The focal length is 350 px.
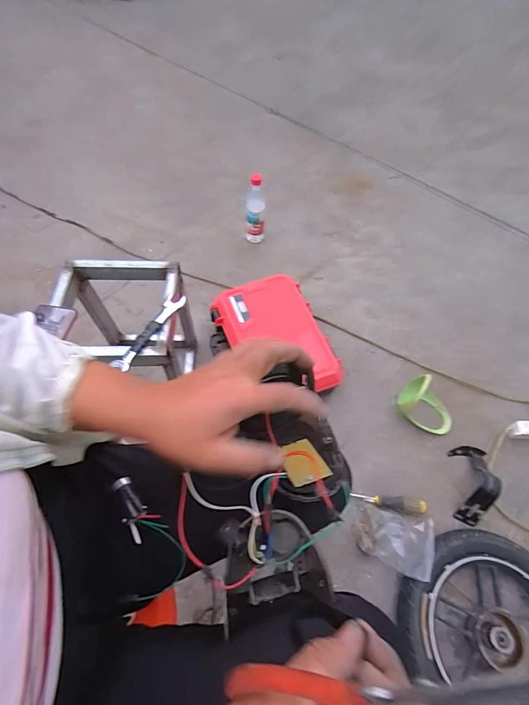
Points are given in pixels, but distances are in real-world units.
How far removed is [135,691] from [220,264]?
1.144m

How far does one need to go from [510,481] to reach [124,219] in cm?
146.0

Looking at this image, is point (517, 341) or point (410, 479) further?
point (517, 341)

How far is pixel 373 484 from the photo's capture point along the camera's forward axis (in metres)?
0.857

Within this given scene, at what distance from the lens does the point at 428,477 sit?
0.866 metres

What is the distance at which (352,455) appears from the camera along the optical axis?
899mm

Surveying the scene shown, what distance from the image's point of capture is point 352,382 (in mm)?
1008

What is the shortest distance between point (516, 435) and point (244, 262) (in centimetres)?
97.9

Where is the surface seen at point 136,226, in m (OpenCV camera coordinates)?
(-0.475, -0.469, 1.313)

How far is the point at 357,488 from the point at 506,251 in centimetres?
113.5

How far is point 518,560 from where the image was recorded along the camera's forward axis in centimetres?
72.7

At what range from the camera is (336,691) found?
153 millimetres

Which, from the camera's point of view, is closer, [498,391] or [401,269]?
[498,391]

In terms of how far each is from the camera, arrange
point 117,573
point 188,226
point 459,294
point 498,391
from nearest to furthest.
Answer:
point 117,573 → point 498,391 → point 459,294 → point 188,226

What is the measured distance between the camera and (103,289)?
1098 millimetres

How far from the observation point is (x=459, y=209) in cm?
152.0

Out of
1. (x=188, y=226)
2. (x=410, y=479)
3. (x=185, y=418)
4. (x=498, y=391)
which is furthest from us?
(x=188, y=226)

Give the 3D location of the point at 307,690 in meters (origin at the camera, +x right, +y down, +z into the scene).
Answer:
(0.019, 0.150, 0.157)

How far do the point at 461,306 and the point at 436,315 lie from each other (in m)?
0.107

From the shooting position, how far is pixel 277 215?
1.428 m

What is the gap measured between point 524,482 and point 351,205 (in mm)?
1119

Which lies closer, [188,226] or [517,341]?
[517,341]

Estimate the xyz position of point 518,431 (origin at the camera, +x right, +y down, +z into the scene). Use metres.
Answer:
(0.645, 0.201, 0.893)
